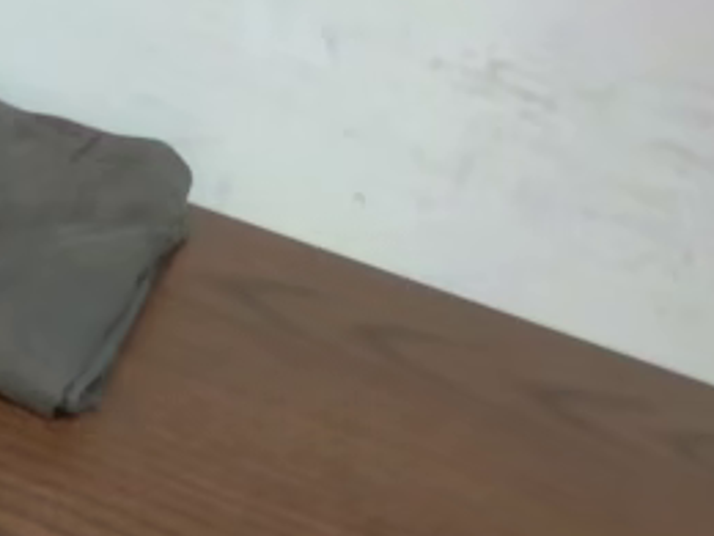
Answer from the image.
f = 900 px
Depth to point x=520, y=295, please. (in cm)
It's 63.5 cm away.
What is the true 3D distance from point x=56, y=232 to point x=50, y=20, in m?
Close to 0.204 m.
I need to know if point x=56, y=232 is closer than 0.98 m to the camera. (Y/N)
Y
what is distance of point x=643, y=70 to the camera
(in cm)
Close to 57.0 cm.
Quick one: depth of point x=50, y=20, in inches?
It's 22.1 in away.
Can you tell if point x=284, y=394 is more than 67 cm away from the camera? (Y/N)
N
